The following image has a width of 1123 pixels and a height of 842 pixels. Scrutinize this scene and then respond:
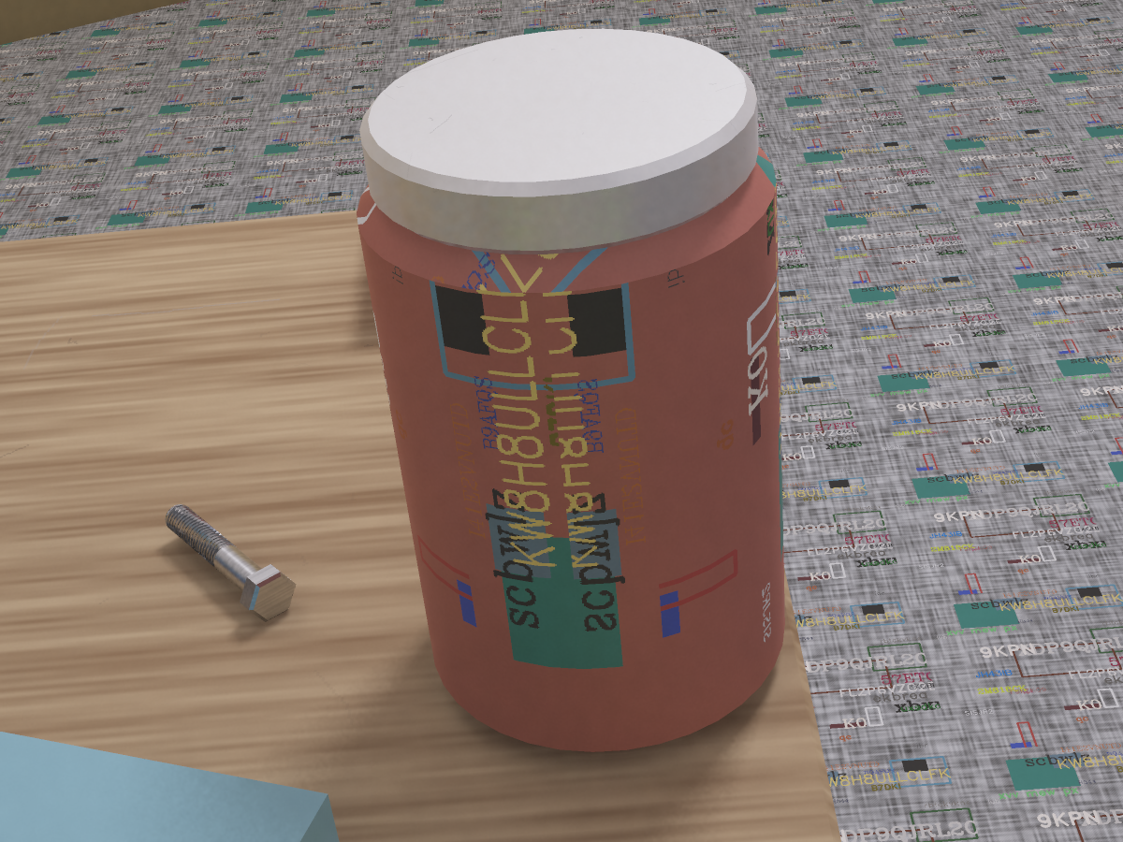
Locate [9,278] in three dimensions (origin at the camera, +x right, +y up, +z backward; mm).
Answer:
(-201, 52, -607)

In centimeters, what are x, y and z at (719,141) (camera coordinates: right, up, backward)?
(2.9, 5.2, -31.1)

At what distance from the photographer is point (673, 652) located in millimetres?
360

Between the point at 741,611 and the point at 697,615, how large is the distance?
0.55 inches

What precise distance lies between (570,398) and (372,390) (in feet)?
0.684

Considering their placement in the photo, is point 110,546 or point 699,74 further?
point 110,546

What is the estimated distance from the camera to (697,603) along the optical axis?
1.169 feet

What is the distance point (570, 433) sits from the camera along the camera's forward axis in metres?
0.325

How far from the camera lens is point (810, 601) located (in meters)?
1.795

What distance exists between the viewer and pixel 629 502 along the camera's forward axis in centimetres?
33.5

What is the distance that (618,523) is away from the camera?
338mm

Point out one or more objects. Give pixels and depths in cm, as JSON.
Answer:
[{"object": "bolt", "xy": [234, 564], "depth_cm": 43.6}]

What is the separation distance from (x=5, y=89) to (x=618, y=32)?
125.45 inches

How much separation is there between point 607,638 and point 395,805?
2.54 inches

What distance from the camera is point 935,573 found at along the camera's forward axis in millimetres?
1815

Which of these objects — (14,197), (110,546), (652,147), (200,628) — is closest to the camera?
(652,147)

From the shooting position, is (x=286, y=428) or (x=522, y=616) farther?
(x=286, y=428)

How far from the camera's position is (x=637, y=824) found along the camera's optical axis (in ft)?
1.187
